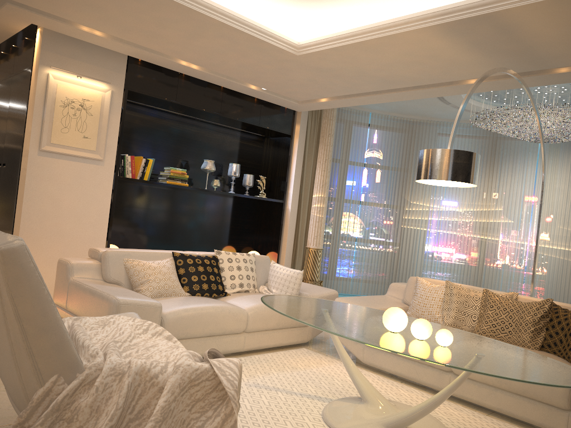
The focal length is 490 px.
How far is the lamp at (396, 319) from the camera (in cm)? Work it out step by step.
Opposite edges: (382, 319), (408, 319)
Physical span ≈ 14.9 cm
Apparent span = 408 - 382 = 26 px
Distance = focal length · physical span / apparent span = 490 · 14.9 / 26 = 280.8 cm
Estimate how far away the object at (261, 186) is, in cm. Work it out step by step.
Opposite edges: (261, 175), (261, 197)
Physical span ≈ 29.7 cm
Apparent span = 197 - 175 = 22 px
Distance = focal length · physical span / apparent span = 490 · 29.7 / 22 = 661.5 cm
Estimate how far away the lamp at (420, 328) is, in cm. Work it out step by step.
Opposite edges: (410, 329), (432, 329)
Physical span ≈ 12.2 cm
Apparent span = 432 - 410 = 22 px
Distance = focal length · physical span / apparent span = 490 · 12.2 / 22 = 271.7 cm
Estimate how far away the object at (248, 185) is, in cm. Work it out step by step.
Opposite edges: (249, 174), (246, 195)
Physical span ≈ 29.3 cm
Apparent span = √((249 - 246)² + (195 - 174)²) = 21 px
Distance = focal length · physical span / apparent span = 490 · 29.3 / 21 = 683.7 cm
